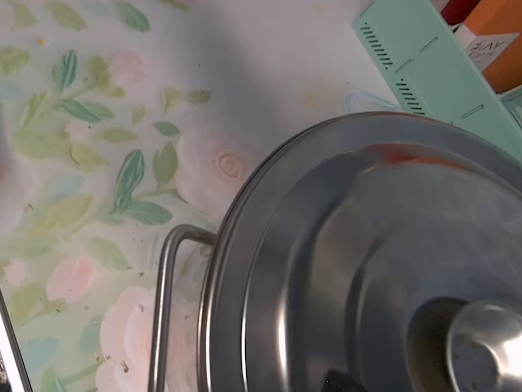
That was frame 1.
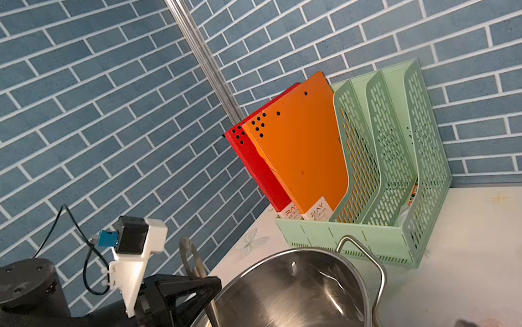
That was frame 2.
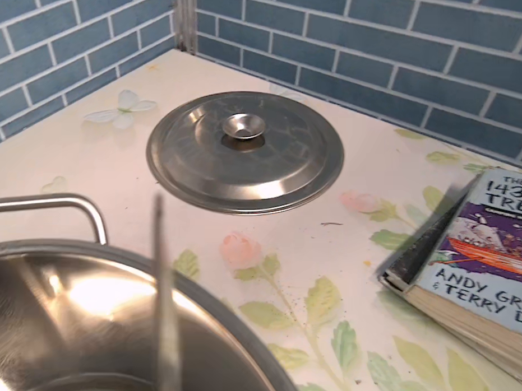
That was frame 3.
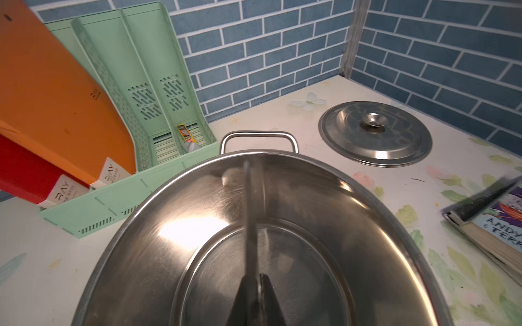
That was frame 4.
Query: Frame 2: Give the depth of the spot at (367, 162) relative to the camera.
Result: about 69.7 cm
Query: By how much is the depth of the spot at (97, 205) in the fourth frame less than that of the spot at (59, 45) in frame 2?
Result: 43.3 cm
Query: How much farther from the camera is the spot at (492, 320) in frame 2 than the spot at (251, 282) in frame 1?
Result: 20.8 cm
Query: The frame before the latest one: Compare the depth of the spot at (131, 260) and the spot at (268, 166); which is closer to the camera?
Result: the spot at (131, 260)
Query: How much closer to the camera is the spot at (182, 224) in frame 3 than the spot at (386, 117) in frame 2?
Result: 22.5 cm
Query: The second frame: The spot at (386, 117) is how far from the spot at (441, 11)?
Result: about 20.7 cm
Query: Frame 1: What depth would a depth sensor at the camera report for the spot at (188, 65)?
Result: about 42.5 cm
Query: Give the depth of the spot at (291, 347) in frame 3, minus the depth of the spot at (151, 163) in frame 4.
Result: -13.1 cm
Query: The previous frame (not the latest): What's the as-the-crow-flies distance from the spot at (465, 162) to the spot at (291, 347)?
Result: about 33.9 cm
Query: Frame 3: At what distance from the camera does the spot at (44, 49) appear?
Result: about 53.9 cm
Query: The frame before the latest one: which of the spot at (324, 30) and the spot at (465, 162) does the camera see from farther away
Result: the spot at (324, 30)
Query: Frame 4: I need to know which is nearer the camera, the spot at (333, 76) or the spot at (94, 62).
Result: the spot at (94, 62)
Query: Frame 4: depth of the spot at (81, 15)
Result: about 35.1 cm
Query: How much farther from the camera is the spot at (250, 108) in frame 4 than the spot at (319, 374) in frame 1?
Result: 40.4 cm
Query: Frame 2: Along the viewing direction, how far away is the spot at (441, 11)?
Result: about 52.8 cm
